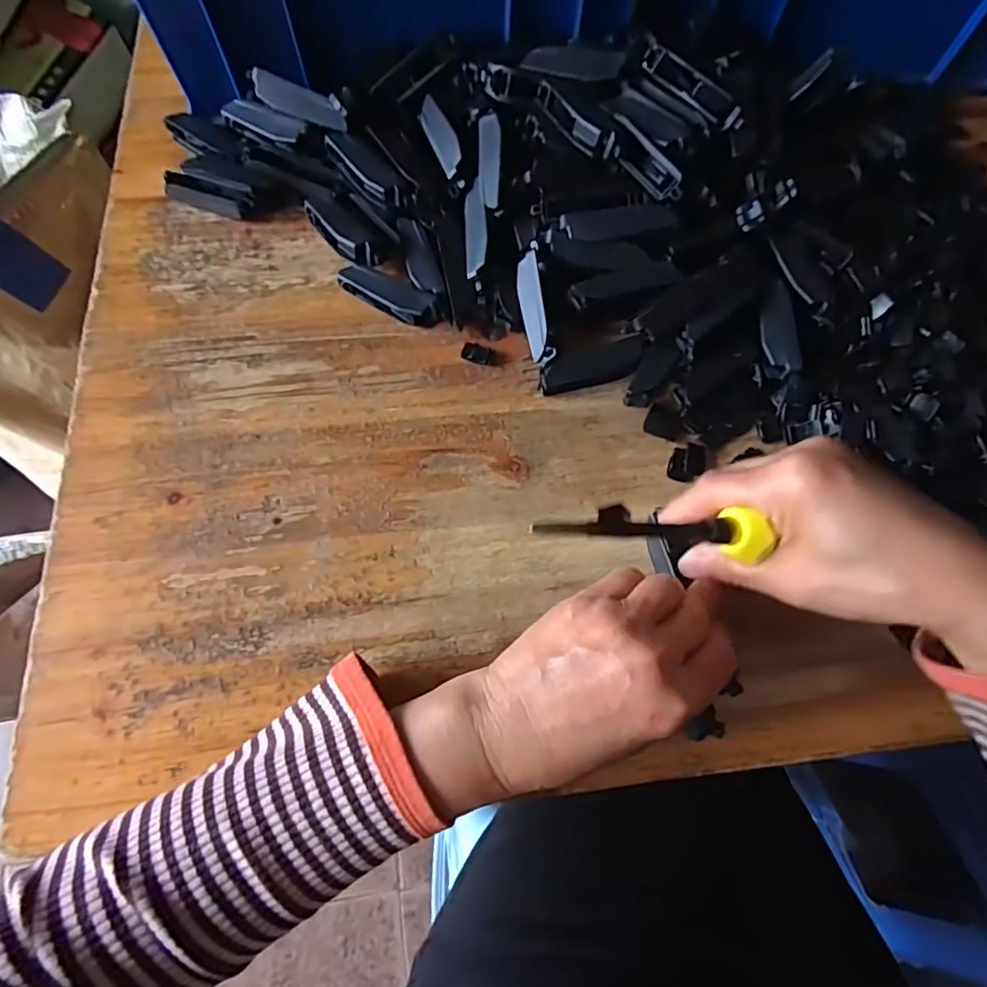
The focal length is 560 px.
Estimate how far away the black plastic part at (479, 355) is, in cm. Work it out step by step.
Endpoints: (461, 349), (497, 360)
Actual span ≈ 2.4 cm
Span in the image = √((497 − 461)² + (360 − 349)²) = 38 px
Depth = focal length × actual span ÷ span in the image = 560 × 2.4 ÷ 38 = 35.4 cm
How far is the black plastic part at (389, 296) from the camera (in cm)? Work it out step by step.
Endpoints: (343, 268), (441, 321)
Actual span ≈ 7.2 cm
Span in the image = √((441 − 343)² + (321 − 268)²) = 111 px
Depth = focal length × actual span ÷ span in the image = 560 × 7.2 ÷ 111 = 36.3 cm
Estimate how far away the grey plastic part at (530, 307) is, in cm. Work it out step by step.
Endpoints: (525, 253), (541, 363)
Actual span ≈ 6.9 cm
Span in the image = √((541 − 525)² + (363 − 253)²) = 111 px
Depth = focal length × actual span ÷ span in the image = 560 × 6.9 ÷ 111 = 34.8 cm
